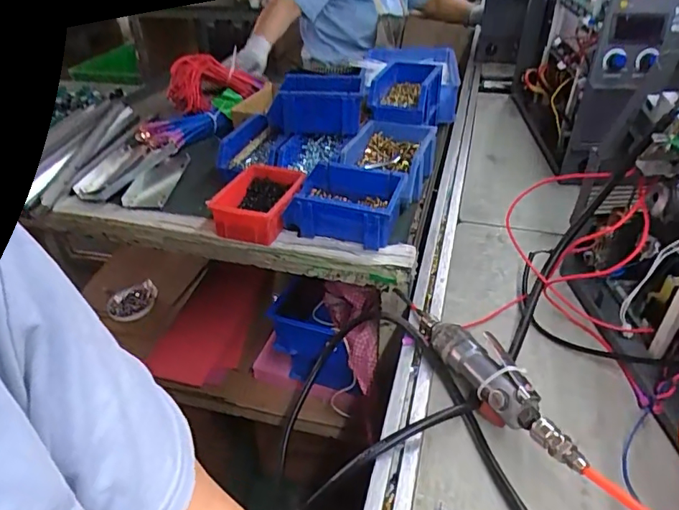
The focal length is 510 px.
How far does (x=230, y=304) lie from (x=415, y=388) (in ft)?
2.361

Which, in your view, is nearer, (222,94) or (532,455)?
(532,455)

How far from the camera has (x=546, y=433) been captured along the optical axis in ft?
1.474

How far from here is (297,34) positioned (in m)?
1.707

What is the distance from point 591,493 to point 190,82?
1012 millimetres

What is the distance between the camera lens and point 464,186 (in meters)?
0.943

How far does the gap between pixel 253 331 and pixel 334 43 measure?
0.942 meters

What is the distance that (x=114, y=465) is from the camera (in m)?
0.243

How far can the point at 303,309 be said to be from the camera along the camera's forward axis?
1.113 metres

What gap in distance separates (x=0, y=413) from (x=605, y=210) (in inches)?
25.50

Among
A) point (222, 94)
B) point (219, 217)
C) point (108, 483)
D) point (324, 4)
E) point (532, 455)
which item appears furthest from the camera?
point (324, 4)

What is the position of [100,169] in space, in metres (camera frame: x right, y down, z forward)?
(-0.445, -0.159, 0.950)

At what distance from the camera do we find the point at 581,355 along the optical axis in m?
0.588

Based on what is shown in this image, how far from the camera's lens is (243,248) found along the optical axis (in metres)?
0.725

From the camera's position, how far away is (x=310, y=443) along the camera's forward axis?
3.740ft

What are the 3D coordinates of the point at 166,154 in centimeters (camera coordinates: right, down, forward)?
(-31.7, -18.4, 93.1)

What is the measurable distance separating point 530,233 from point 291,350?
438 millimetres

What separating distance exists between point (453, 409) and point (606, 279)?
0.298 metres

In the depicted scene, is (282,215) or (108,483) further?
(282,215)

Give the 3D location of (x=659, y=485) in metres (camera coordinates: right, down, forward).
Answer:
(0.299, 0.215, 0.476)

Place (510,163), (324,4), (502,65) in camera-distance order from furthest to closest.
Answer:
1. (324,4)
2. (502,65)
3. (510,163)

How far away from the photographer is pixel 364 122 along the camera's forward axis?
0.907 m

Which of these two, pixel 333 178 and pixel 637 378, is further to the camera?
pixel 333 178
